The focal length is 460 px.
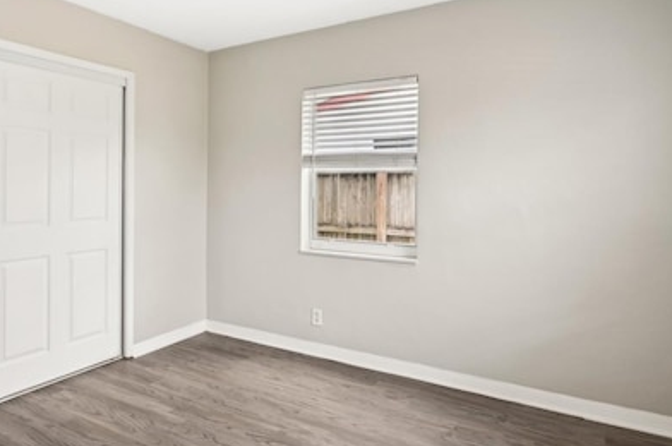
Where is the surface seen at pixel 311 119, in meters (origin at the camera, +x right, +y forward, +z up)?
(-0.21, 3.70, 0.86)

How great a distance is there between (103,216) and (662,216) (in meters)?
3.55

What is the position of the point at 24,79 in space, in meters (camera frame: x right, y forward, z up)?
(-1.99, 2.77, 0.92)

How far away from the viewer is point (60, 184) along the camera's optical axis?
9.98 ft

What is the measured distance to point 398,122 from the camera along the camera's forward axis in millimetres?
3328

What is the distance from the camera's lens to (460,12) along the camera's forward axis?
9.79 feet

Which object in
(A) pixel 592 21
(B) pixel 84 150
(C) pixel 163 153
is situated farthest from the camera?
(C) pixel 163 153

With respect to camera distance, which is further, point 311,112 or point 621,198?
point 311,112

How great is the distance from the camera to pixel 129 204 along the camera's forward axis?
3.47 meters

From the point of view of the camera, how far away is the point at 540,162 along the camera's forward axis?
2827mm

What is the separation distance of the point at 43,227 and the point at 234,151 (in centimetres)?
162

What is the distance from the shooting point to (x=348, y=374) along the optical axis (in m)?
3.40

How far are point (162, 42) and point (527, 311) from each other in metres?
3.37

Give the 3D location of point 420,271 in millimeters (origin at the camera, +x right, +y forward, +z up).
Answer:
(573, 3261, -324)

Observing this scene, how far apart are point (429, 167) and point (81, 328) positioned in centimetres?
271

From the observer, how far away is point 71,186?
3.10 metres

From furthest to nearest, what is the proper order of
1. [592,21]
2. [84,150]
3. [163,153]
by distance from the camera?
[163,153] → [84,150] → [592,21]

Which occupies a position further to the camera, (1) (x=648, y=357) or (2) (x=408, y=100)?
(2) (x=408, y=100)

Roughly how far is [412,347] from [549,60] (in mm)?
2056

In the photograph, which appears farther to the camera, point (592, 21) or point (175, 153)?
point (175, 153)

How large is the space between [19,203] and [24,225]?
0.48 ft

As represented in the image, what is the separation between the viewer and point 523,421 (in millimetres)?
2787

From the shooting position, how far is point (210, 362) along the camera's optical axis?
354cm
